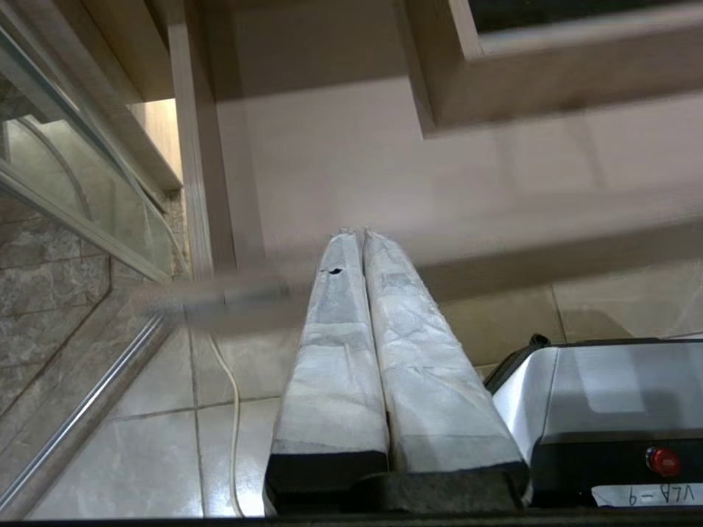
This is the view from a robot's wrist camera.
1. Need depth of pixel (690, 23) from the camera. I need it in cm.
roughly 43.4 cm
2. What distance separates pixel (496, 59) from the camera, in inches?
roughly 16.8 in
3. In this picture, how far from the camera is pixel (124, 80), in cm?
roughly 50.3 cm
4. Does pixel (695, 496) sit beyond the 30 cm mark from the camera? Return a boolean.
true
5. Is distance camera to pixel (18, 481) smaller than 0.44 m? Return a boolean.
false
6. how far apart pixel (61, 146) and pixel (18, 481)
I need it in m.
roughly 0.445 m
